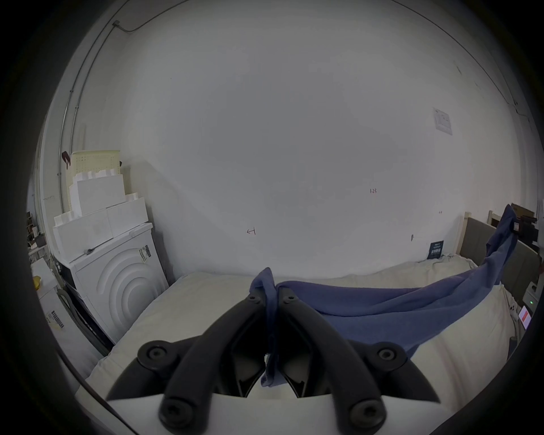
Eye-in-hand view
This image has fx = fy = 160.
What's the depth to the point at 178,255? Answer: roughly 927 millimeters
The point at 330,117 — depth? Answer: roughly 640 millimeters
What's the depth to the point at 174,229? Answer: roughly 881 millimeters
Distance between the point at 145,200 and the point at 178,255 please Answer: roughly 441 millimeters
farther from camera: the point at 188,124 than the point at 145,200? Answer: no
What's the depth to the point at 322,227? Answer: roughly 786 millimeters
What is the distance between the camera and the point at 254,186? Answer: roughly 766 millimeters
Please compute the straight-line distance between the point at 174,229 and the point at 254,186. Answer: roughly 578 millimeters
